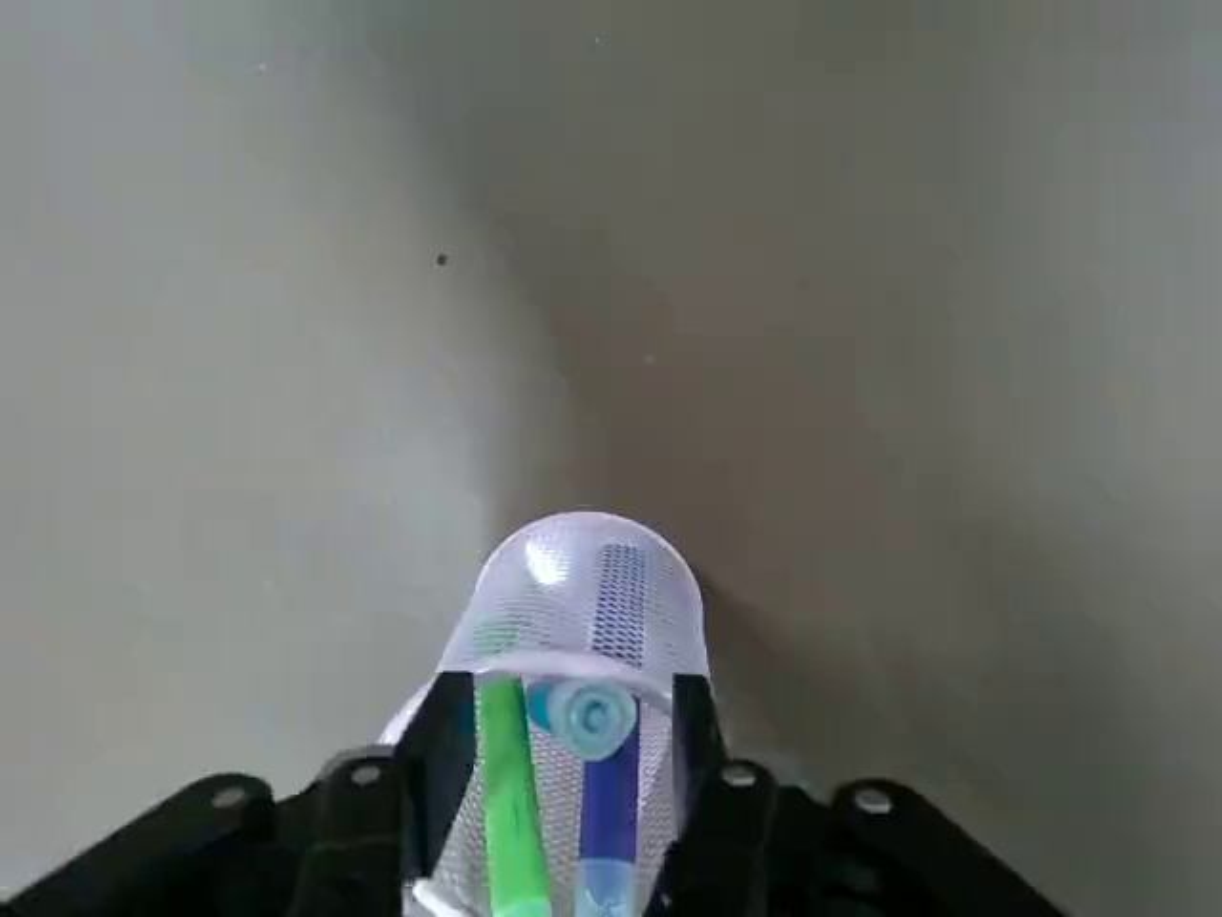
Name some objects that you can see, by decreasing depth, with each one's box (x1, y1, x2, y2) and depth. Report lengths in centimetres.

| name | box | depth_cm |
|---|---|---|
| blue marker | [575, 544, 645, 917] | 18.4 |
| green marker | [477, 678, 552, 917] | 16.7 |

